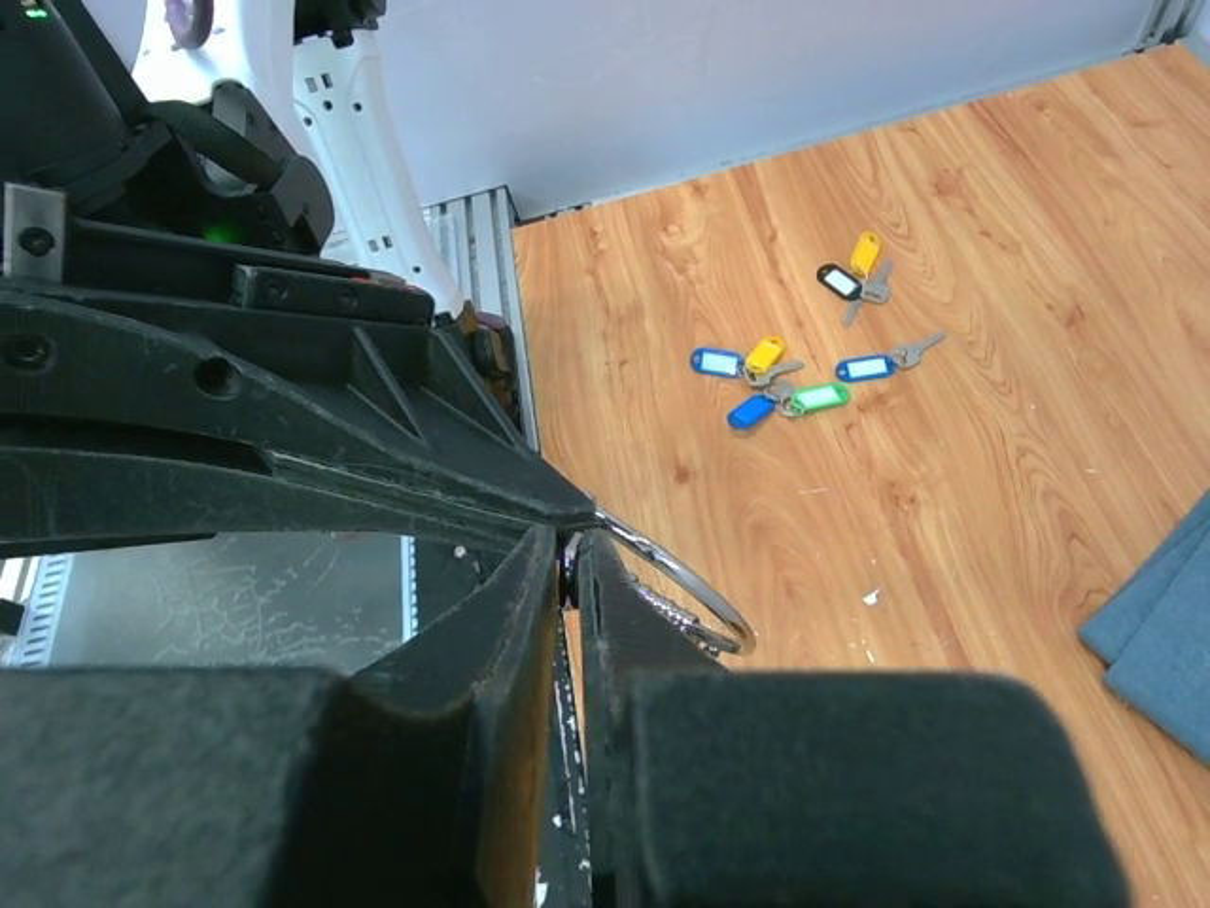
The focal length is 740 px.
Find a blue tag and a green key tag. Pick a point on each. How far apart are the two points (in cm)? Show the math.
Blue tag: pixel (855, 369), depth: about 62.2 cm
Green key tag: pixel (829, 396), depth: about 61.3 cm
Offset across the image: about 3.4 cm
Depth offset = 62.2 - 61.3 = 0.9 cm
Total distance = sqrt(offset across the image^2 + depth offset^2) = sqrt(3.4^2 + 0.9^2) = 3.5 cm
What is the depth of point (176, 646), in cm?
62.6
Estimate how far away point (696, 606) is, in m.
0.550
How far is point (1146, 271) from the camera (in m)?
0.615
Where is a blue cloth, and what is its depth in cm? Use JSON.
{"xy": [1148, 632], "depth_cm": 46.3}
